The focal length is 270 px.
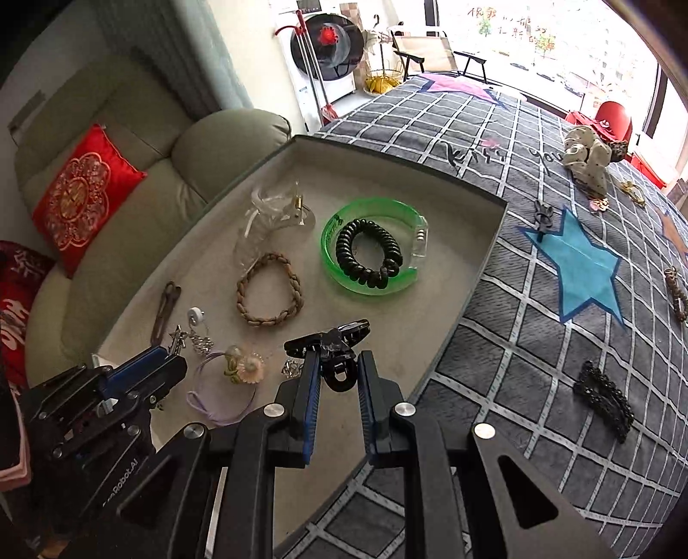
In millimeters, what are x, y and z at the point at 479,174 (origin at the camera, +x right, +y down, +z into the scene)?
(142, -119, 216)

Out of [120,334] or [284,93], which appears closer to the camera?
[120,334]

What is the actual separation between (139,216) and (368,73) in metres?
1.974

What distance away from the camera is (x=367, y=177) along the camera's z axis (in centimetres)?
21.3

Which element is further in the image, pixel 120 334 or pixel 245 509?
pixel 120 334

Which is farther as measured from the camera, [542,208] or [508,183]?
[508,183]

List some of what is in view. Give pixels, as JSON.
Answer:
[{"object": "green bangle", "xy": [336, 271]}, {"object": "black coil tie", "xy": [368, 254]}]

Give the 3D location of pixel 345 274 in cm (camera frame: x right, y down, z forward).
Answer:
(0.6, -1.1, 16.1)

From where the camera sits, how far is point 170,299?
0.198m

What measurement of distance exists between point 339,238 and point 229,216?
11.7cm

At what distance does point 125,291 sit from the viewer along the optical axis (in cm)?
41.5

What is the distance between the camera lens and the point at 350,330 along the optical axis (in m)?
0.131

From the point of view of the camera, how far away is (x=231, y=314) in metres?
0.182

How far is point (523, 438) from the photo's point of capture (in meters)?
0.112

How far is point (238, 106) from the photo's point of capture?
26.89 inches

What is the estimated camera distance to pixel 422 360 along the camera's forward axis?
147 millimetres

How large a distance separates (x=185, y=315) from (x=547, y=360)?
0.272 m

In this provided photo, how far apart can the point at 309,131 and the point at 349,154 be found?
47.20 inches
